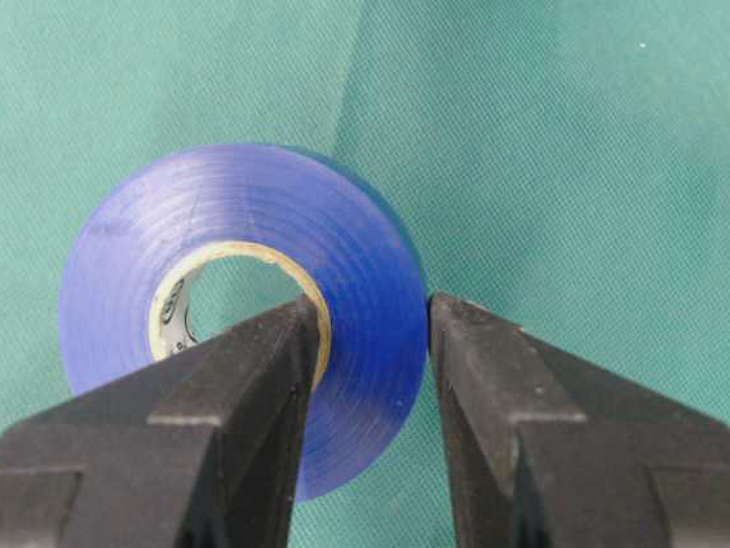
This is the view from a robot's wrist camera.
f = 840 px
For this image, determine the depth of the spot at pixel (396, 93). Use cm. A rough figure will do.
25 centimetres
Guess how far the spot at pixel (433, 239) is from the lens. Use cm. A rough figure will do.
24 centimetres
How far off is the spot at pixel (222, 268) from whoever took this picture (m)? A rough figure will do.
0.22 metres
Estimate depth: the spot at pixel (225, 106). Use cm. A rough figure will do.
24 centimetres
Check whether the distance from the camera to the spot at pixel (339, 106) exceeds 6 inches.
yes
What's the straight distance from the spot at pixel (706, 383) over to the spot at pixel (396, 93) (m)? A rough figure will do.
0.13 metres
